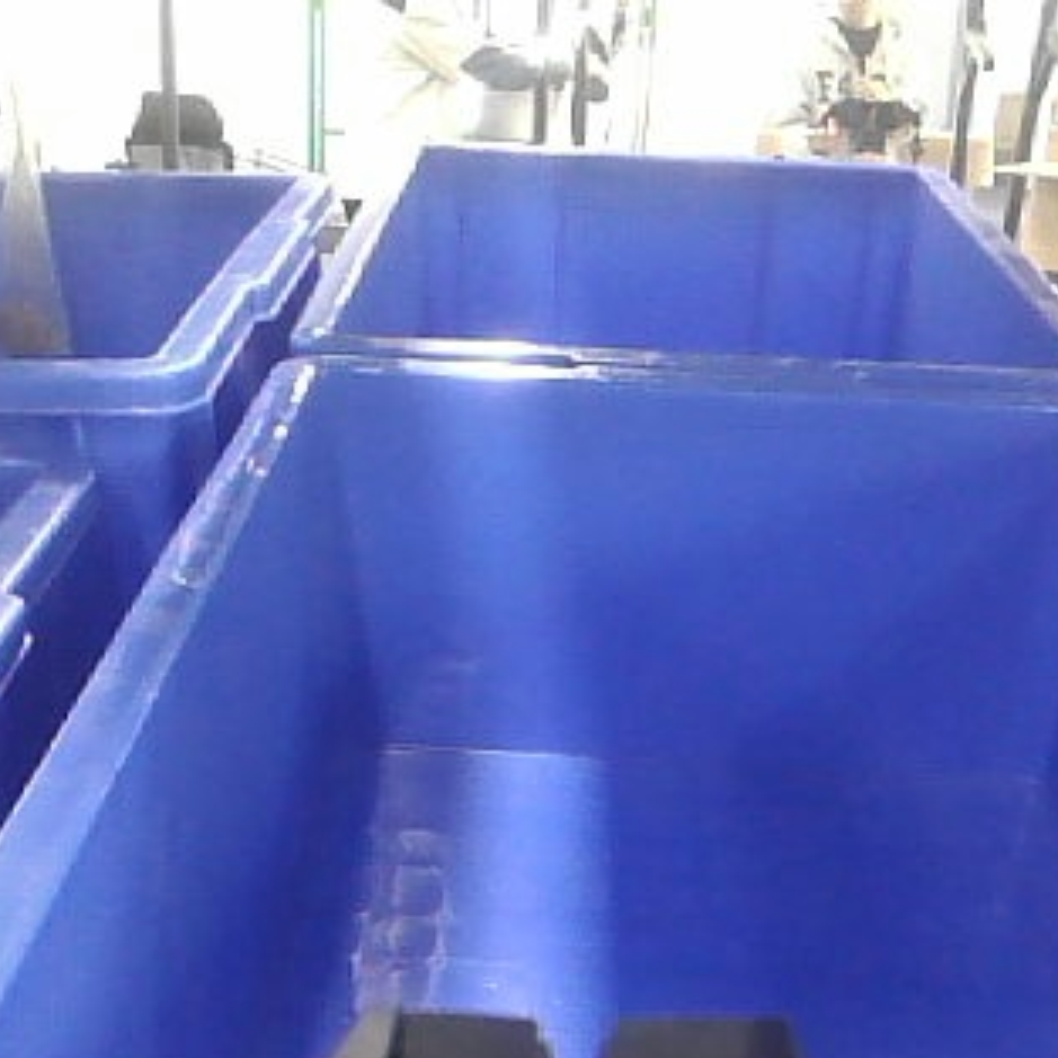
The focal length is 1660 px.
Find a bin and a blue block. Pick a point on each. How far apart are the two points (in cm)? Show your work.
Bin: at (508, 255), depth ≈ 105.5 cm
Blue block: at (951, 735), depth ≈ 69.9 cm
Offset in the image plane ≈ 35.8 cm
Depth offset = 105.5 − 69.9 = 35.6 cm
Total distance = √(offset in the image plane² + depth offset²) = √(35.8² + 35.6²) = 50.5 cm
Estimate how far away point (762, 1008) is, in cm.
56.2
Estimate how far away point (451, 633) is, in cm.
68.3
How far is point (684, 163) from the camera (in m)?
1.029
